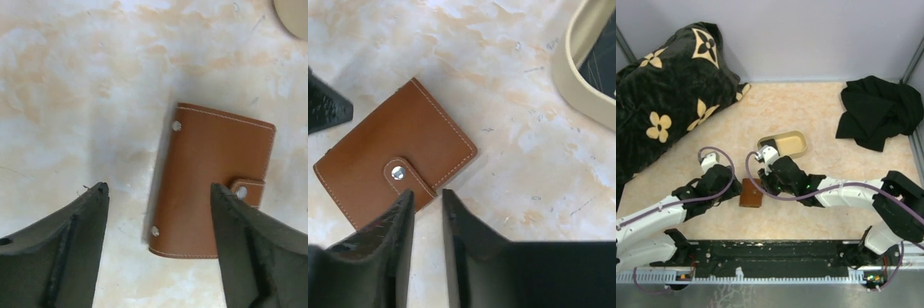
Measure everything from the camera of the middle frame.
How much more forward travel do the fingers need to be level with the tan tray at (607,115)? About 5.0 centimetres.
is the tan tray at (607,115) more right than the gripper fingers yes
